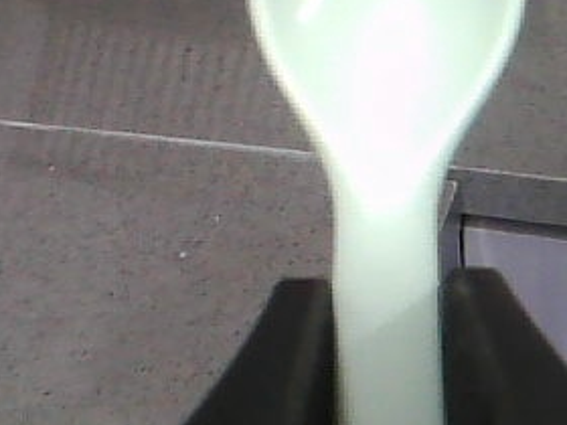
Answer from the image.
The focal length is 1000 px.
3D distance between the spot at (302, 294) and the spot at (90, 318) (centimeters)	50.7
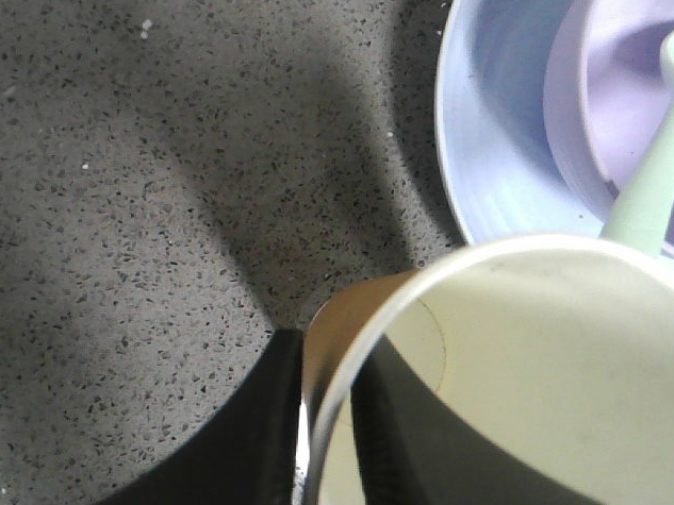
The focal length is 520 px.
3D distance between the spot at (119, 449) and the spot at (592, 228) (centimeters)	21.5
